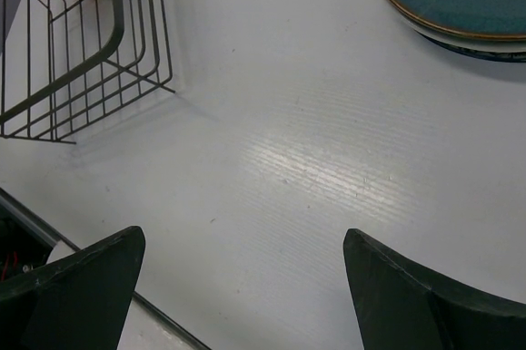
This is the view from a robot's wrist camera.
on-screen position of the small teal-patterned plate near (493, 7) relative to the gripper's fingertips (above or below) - above
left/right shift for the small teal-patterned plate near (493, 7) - right 16.3cm
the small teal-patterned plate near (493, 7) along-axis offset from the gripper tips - 16.4cm
